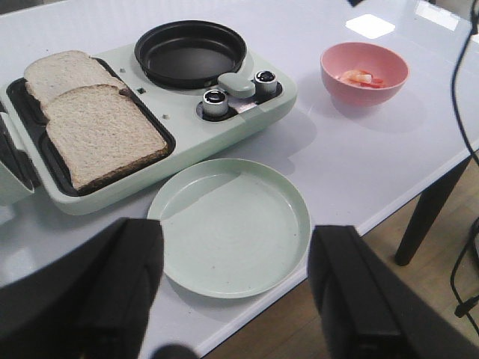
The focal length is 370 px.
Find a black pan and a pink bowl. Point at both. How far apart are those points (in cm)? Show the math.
Black pan: at (180, 54), depth: about 58.4 cm
Pink bowl: at (346, 56), depth: about 61.7 cm
Gap across the image: about 27.3 cm
Depth gap = 61.7 - 58.4 = 3.3 cm
Total distance = sqrt(gap across the image^2 + depth gap^2) = sqrt(27.3^2 + 3.3^2) = 27.5 cm
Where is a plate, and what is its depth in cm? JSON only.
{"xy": [232, 215], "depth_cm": 43.7}
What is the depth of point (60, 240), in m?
0.42
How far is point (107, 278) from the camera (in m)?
0.09
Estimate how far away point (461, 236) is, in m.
1.35
